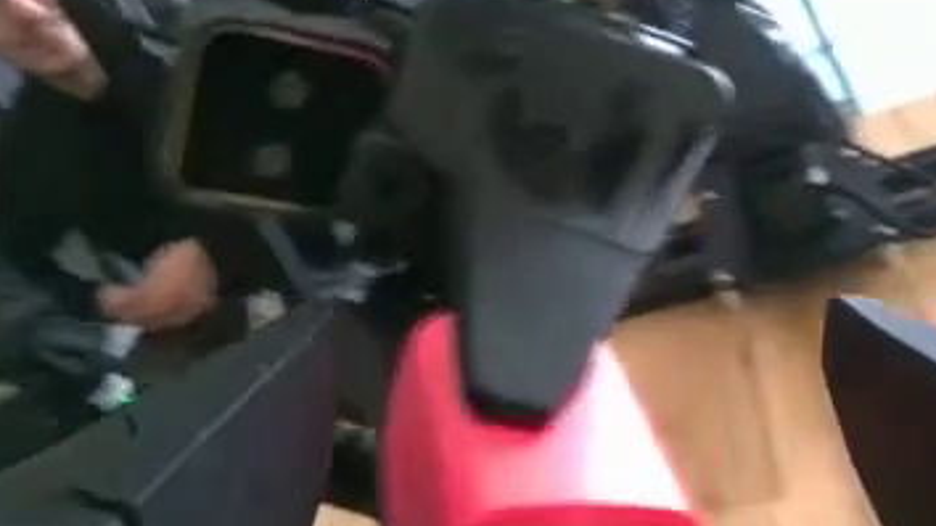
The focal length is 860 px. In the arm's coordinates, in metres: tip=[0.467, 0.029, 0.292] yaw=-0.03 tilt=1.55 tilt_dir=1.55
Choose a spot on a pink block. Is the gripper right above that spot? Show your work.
Pink block: at (530, 485)
Where the gripper would land: (647, 428)
Gap right in the picture ~ -0.015 m
Gap up in the picture ~ -0.012 m
Picture right, in the arm's axes = (cos(yaw), sin(yaw)) = (cos(-0.03), sin(-0.03)) = (1.000, -0.030)
Picture up, in the arm's axes = (-sin(yaw), cos(yaw)) = (0.030, 1.000)
Move = gap right * picture right + gap up * picture up = -0.015 * (1.000, -0.030) + (-0.012) * (0.030, 1.000) = (-0.015, -0.012) m
Goal = tip + move = (0.467, 0.029) + (-0.015, -0.012) = (0.452, 0.017) m
Distance to move = sqrt((-0.015)**2 + (-0.012)**2) = 0.019 m
Lined up (within 0.02 m)? 0.019 < 0.02, so yes
